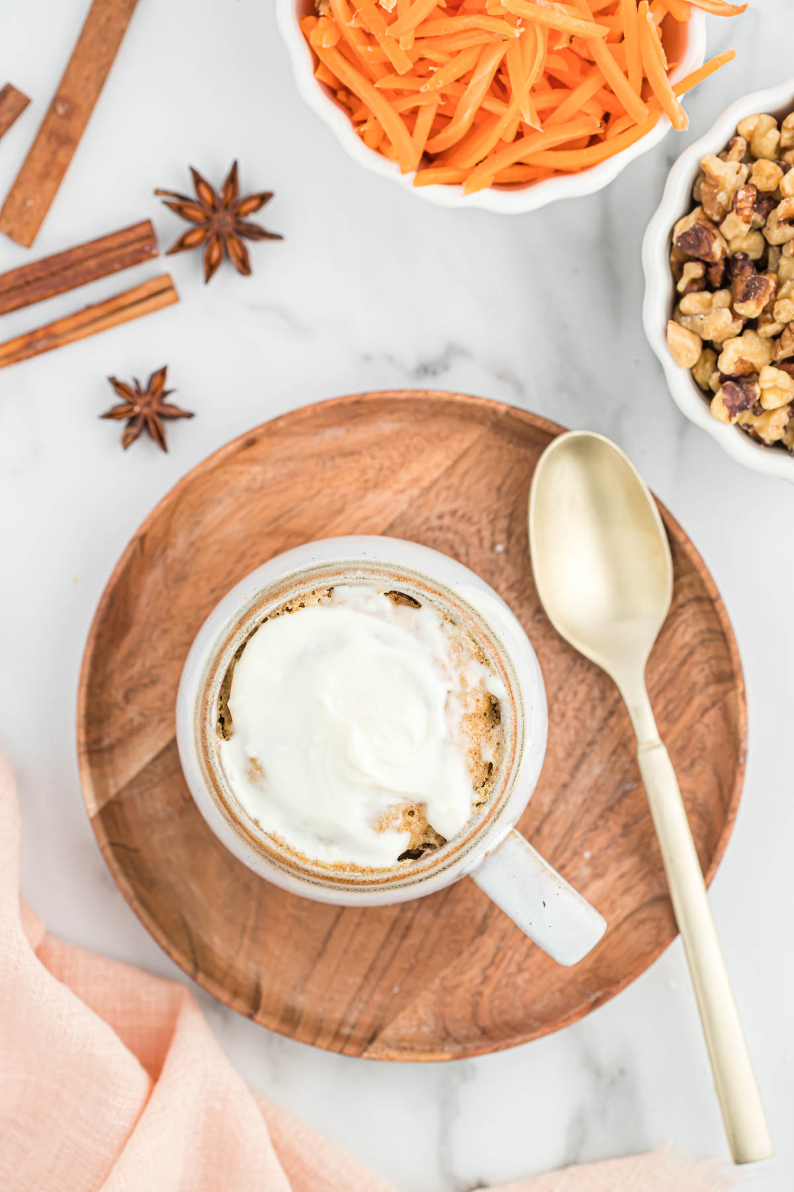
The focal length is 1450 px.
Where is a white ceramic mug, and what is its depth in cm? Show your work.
Location: (484, 830)
Endpoints: (241, 583), (591, 947)
Apparent size = sqrt((591 - 241)^2 + (947 - 583)^2) = 505 px
Actual size ≈ 11.9 cm
Distance = focal length * actual size / apparent size = 1450 * 11.9 / 505 = 34.2 cm
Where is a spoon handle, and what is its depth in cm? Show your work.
Location: (705, 959)
Endpoints: (652, 742), (755, 1160)
Apparent size = sqrt((755 - 652)^2 + (1160 - 742)^2) = 431 px
Actual size ≈ 10.9 cm
Distance = focal length * actual size / apparent size = 1450 * 10.9 / 431 = 36.7 cm
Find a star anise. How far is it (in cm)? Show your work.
Location: (218, 222)
Endpoints: (155, 191), (250, 262)
Apparent size = sqrt((250 - 155)^2 + (262 - 191)^2) = 119 px
Actual size ≈ 3.3 cm
Distance = focal length * actual size / apparent size = 1450 * 3.3 / 119 = 40.2 cm
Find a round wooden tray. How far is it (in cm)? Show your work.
Location: (573, 801)
Endpoints: (239, 439), (549, 1030)
Apparent size = sqrt((549 - 239)^2 + (1030 - 439)^2) = 667 px
Actual size ≈ 17.5 cm
Distance = focal length * actual size / apparent size = 1450 * 17.5 / 667 = 38.0 cm
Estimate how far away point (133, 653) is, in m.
0.381
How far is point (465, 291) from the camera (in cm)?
40.3
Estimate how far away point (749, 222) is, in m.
0.357
